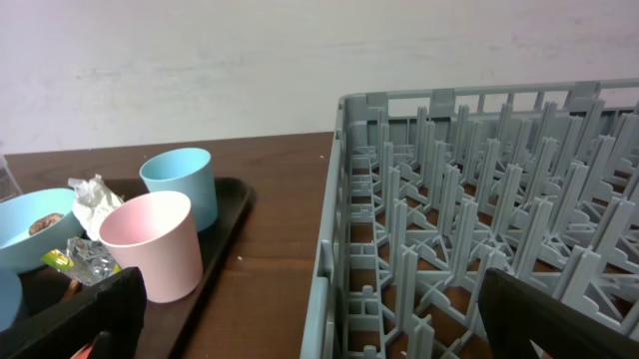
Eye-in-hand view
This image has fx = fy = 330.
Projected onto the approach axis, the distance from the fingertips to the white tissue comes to 0.268 meters.
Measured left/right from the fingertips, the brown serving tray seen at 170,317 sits 0.131 meters to the left.
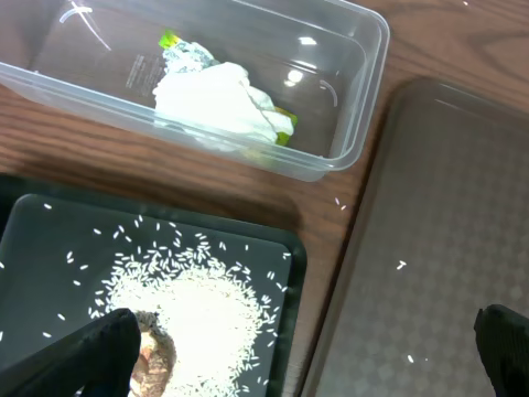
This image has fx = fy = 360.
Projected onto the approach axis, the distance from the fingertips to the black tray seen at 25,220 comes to 0.199 meters.
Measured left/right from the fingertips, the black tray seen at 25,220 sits 0.248 meters to the left.
